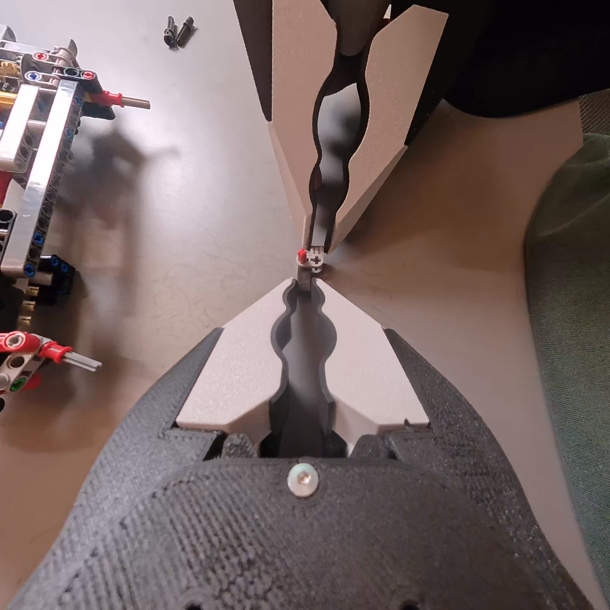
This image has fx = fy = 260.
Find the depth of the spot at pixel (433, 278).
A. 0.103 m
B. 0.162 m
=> B.
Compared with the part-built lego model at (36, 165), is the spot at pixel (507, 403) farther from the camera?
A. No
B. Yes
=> B.
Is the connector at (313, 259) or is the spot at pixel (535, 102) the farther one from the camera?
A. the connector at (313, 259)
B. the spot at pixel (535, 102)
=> B.
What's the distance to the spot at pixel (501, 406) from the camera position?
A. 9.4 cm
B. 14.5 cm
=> B.
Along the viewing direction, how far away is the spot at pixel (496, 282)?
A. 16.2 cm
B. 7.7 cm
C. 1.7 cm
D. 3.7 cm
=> A.
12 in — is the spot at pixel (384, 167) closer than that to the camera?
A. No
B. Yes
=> B.
